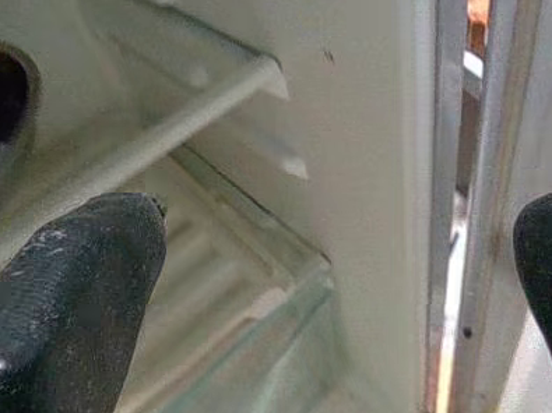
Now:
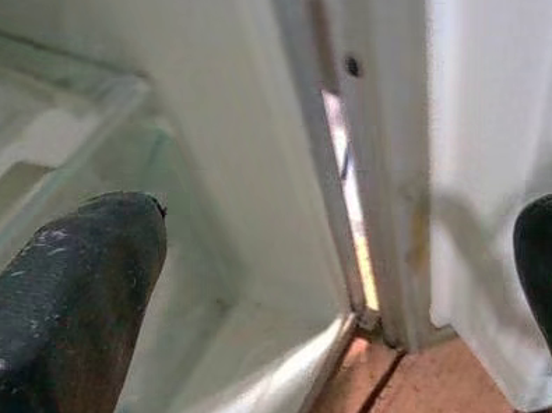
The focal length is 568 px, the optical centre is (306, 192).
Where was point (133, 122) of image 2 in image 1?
[312, 287]
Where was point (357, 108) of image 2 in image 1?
[463, 346]
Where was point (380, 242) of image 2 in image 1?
[457, 404]
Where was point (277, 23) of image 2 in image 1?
[426, 290]
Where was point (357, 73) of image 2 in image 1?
[468, 335]
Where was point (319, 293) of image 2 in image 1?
[401, 407]
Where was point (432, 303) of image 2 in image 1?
out of view
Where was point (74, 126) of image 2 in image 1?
[280, 296]
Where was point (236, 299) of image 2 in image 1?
[338, 385]
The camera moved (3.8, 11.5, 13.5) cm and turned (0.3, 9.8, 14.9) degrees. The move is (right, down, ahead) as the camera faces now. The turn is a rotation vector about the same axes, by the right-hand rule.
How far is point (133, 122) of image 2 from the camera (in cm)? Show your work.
Match in image 1: (312, 287)
Lens distortion: small
Corrected for the turn = (312, 287) rotated by (-0.3, -9.8, -14.9) degrees = (240, 299)
Shift in y = 299 − 122 = 177 px
Pixels from centre = 299 − 192 = 107 px
Depth = (focal length × move down − pixels from centre × move ahead) / shift = (568 × 11.5 − 107 × 13.5) / 177 = (6532 − 1444.5) / 177 = 5087.5 / 177 = 28.7 cm
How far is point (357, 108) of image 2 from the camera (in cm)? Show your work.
Match in image 1: (463, 346)
Lens distortion: small
Corrected for the turn = (463, 346) rotated by (-0.3, -9.8, -14.9) degrees = (396, 312)
Shift in y = 312 − 108 = 204 px
Pixels from centre = 312 − 192 = 120 px
Depth = (focal length × move down − pixels from centre × move ahead) / shift = (568 × 11.5 − 120 × 13.5) / 204 = (6532 − 1620) / 204 = 4912 / 204 = 24.1 cm
